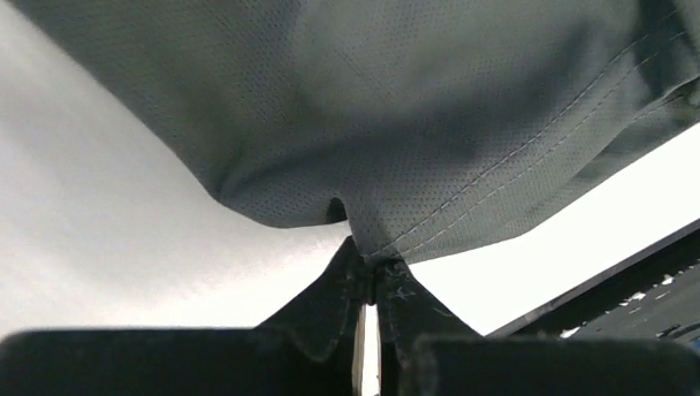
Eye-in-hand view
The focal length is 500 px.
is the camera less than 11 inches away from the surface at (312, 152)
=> Yes
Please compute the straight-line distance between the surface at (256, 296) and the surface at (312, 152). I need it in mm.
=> 56 millimeters
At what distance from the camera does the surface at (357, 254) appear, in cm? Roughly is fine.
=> 13 centimeters
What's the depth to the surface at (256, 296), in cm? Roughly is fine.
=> 17 centimeters
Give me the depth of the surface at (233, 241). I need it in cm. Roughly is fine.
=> 15 centimeters
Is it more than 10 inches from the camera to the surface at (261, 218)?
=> No
